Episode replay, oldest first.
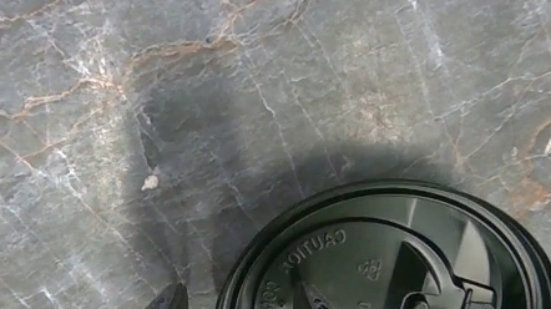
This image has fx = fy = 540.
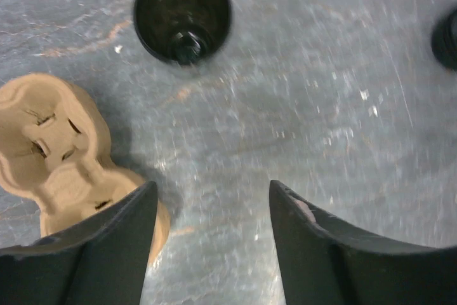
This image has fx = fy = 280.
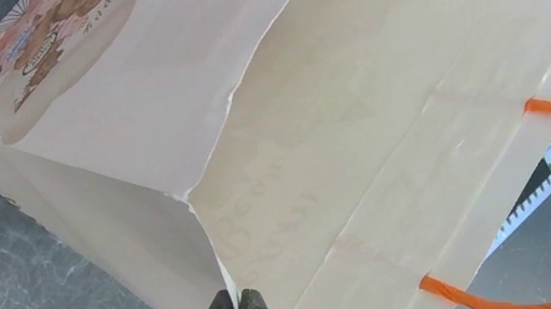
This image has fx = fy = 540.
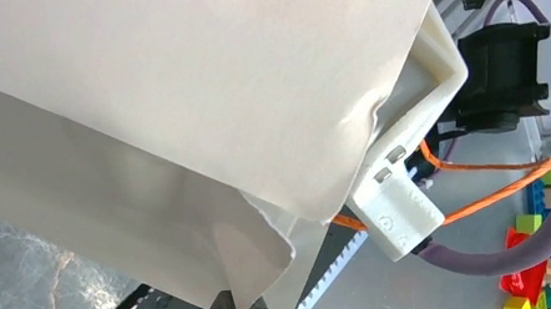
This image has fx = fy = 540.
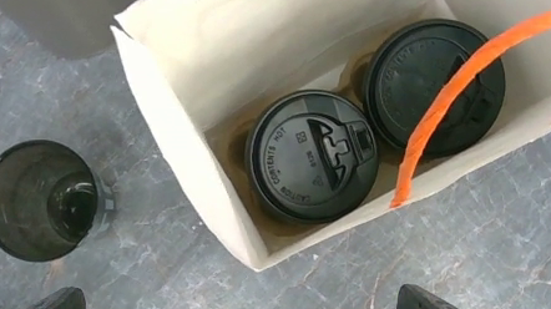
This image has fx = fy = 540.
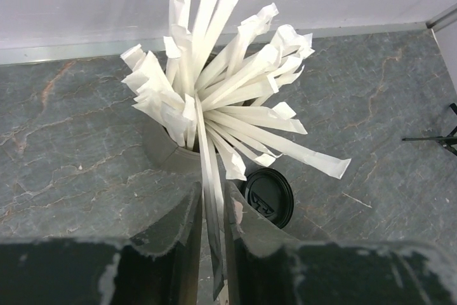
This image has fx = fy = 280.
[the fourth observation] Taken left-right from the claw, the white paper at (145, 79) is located 0.7 inches left.
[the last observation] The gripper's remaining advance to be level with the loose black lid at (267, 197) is 5.2 inches.
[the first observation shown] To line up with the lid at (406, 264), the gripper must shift right.
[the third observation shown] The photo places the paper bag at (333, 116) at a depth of 10.3 inches.
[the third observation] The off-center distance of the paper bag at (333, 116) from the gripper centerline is 1.8 inches right.
